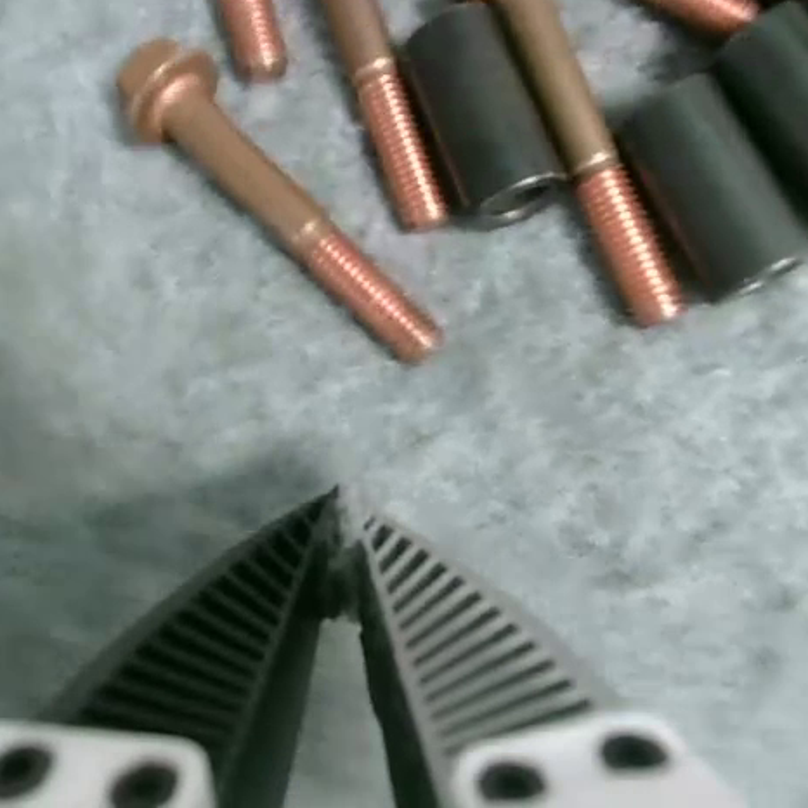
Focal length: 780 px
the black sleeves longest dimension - 1.4 inches
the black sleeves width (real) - 0.7 inches
